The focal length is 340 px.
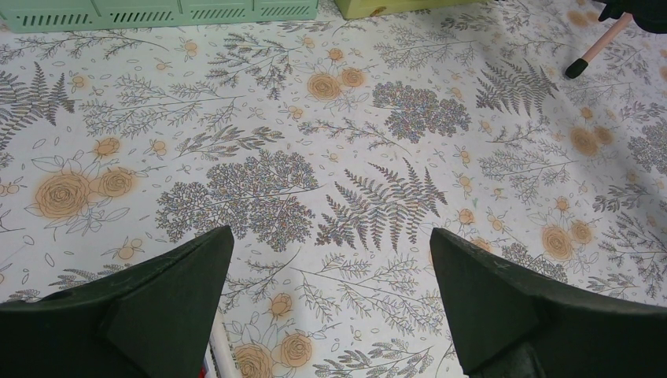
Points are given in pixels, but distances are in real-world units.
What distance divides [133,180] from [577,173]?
520 millimetres

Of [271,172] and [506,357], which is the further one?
[271,172]

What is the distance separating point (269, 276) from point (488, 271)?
241 millimetres

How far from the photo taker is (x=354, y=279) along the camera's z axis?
1.054 ft

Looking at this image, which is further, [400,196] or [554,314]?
[400,196]

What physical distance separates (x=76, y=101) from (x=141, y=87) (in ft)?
0.198

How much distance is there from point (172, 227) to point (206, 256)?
0.210 m

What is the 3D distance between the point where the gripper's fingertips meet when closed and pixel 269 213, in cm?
18.9

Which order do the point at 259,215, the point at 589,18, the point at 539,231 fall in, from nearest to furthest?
the point at 259,215 → the point at 539,231 → the point at 589,18

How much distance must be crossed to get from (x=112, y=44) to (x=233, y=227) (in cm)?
24.6

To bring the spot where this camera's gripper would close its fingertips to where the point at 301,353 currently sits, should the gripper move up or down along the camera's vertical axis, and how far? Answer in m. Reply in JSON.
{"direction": "down", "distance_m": 0.118}

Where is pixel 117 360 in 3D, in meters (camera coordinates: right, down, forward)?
(-0.046, 0.036, 0.071)

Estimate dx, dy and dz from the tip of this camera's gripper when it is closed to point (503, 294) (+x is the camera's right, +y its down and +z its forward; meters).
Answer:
(0.045, 0.007, -0.063)

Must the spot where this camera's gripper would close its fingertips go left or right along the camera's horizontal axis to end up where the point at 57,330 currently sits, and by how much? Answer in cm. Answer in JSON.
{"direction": "left", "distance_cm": 4.4}

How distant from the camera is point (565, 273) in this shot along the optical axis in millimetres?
376

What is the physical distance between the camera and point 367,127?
1.286 ft

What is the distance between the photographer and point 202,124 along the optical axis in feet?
1.143

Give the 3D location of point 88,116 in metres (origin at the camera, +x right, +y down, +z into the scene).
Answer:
(-0.240, -0.074, 0.326)

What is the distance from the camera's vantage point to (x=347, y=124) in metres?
0.387

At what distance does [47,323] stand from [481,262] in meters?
0.101

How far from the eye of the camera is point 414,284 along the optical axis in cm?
33.2

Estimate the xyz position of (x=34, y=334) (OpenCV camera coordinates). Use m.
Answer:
(-0.047, 0.022, 0.052)

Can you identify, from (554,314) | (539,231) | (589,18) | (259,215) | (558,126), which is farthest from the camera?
(589,18)

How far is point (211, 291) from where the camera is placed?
0.124 metres

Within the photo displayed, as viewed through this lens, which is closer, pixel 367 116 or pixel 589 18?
pixel 367 116

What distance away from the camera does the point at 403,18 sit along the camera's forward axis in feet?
1.570

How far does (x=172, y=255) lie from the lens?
10.6 centimetres
